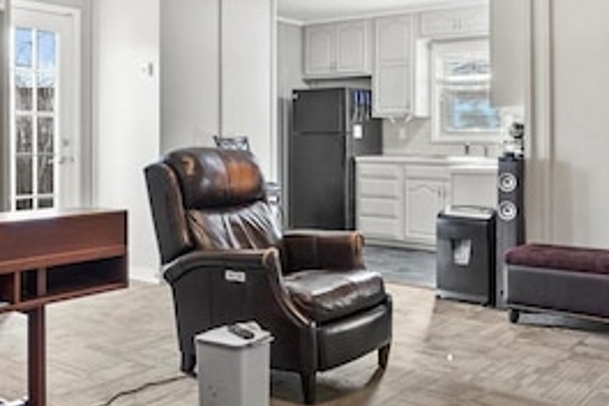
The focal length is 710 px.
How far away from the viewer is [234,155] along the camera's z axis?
12.4ft

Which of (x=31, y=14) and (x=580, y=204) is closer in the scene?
(x=580, y=204)

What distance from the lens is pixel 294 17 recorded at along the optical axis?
7.85 metres

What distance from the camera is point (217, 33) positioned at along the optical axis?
6.03 m

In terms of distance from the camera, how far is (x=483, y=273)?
4817mm

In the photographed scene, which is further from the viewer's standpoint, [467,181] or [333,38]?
[333,38]

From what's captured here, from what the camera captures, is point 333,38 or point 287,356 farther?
point 333,38

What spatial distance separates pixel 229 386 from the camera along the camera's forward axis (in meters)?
2.81

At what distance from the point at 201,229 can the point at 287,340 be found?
2.29ft

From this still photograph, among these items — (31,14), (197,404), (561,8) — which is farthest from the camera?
(31,14)

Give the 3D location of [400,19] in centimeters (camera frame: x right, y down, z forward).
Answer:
(103, -197, 745)

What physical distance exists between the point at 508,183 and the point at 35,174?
3.74 meters

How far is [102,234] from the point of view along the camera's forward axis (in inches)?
90.0

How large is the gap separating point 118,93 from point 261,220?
2674 millimetres

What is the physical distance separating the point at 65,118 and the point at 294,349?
374cm

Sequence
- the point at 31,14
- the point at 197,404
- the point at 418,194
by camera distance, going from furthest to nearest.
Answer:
the point at 418,194
the point at 31,14
the point at 197,404

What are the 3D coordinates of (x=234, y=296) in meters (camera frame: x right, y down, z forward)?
(-0.31, 0.41, 3.21)

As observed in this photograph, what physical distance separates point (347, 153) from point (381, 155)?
1.82 ft

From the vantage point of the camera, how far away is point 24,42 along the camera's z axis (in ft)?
18.7

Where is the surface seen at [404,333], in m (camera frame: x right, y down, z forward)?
(0.59, 0.76, 4.23)

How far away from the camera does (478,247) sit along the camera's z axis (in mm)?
4833

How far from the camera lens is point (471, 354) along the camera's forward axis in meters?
3.80

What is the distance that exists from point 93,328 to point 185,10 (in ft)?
9.00
